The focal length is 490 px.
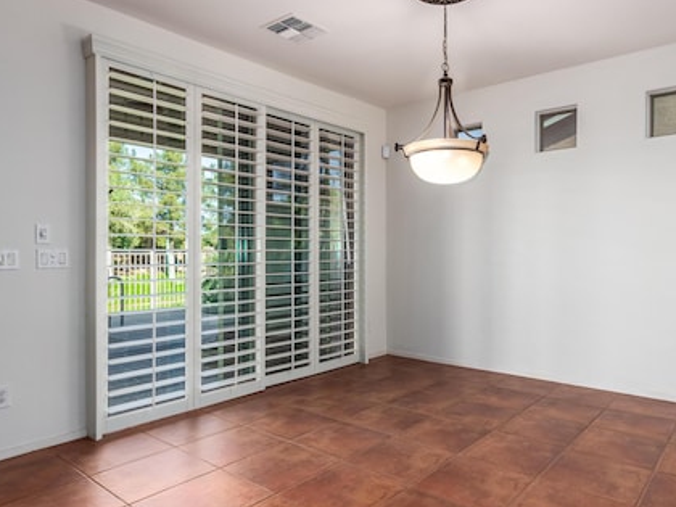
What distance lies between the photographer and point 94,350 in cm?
316

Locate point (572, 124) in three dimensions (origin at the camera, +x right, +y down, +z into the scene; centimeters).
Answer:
(200, -110, 396)

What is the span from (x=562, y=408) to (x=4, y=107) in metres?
3.98

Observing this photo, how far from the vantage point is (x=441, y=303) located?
15.9ft

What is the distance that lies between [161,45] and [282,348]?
8.19ft

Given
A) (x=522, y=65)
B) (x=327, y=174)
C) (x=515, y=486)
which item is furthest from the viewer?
(x=327, y=174)

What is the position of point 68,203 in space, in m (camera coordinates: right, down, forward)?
(-1.60, -0.30, 3.16)

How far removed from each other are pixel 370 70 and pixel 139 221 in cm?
222

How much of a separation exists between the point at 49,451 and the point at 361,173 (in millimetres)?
3405

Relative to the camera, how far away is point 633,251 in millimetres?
3596

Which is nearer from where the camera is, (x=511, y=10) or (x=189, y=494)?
(x=189, y=494)

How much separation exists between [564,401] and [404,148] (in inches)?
91.2

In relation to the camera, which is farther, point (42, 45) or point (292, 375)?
point (292, 375)

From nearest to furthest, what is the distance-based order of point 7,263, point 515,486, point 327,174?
point 515,486 → point 7,263 → point 327,174

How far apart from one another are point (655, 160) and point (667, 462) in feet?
7.19

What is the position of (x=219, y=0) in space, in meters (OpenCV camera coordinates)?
(-0.71, -1.56, 3.11)

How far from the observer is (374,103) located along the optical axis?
16.9 ft

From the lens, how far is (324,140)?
4.71m

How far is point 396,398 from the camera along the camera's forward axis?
12.4 feet

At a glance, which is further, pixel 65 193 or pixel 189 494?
pixel 65 193

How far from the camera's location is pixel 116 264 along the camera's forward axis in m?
3.25

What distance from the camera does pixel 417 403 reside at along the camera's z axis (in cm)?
365

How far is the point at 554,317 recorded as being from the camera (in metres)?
4.03
